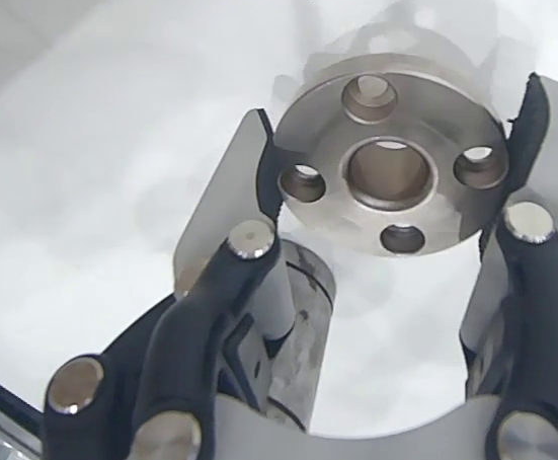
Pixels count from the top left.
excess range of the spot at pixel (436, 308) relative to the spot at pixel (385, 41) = 0.076 m.
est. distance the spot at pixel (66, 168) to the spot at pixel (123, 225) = 0.030 m.
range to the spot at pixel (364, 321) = 0.214 m.
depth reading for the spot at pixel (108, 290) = 0.241 m.
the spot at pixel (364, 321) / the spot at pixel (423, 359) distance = 0.034 m.
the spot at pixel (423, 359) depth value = 0.221 m.
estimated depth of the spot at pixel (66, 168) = 0.194 m.
